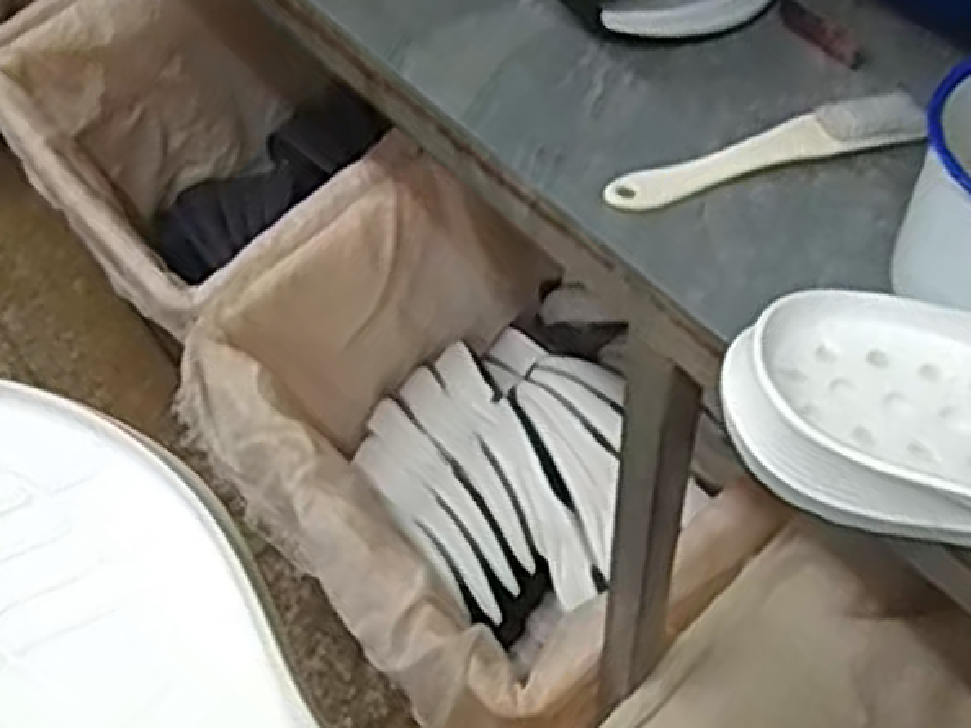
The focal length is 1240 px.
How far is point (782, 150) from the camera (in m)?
0.590
